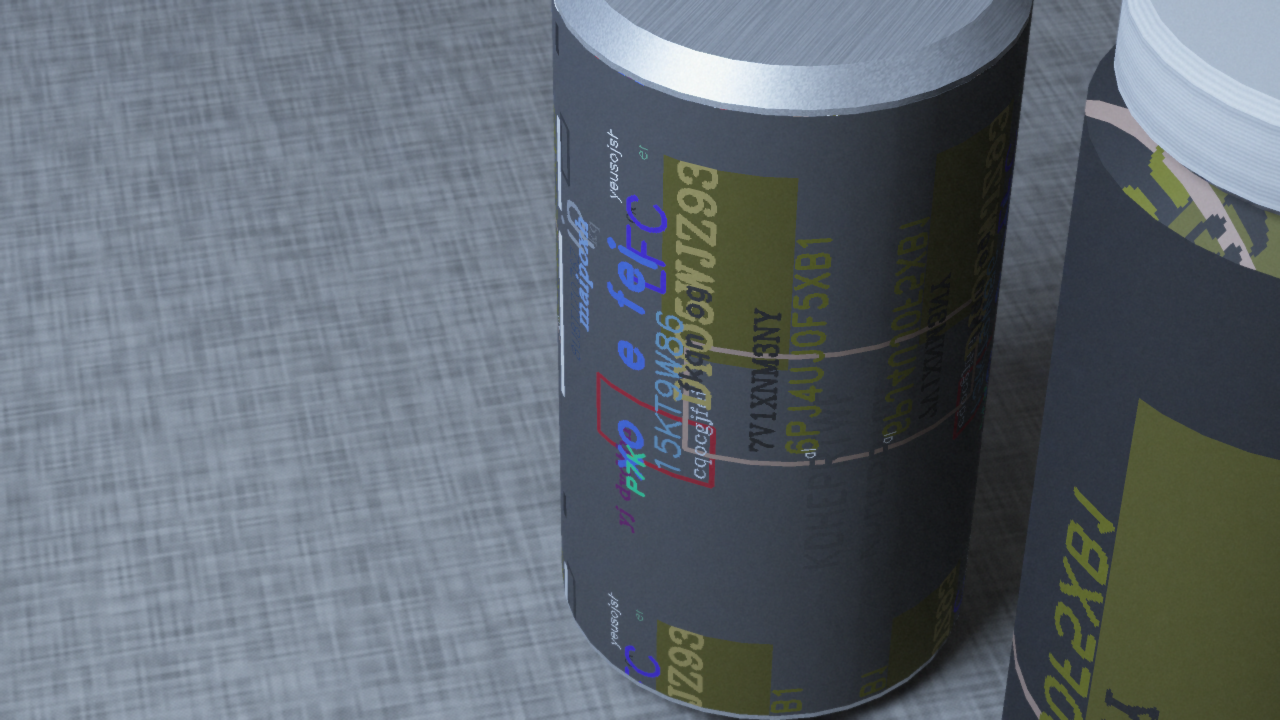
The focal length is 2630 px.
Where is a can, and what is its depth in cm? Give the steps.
Location: (776, 333)
Edge pixels: (558, 360), (990, 360)
Apparent span = 990 - 558 = 432 px
Physical span ≈ 6.4 cm
Distance = focal length * physical span / apparent span = 2630 * 6.4 / 432 = 39.0 cm
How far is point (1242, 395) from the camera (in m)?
0.314
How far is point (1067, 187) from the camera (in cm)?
52.4
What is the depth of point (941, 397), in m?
0.378
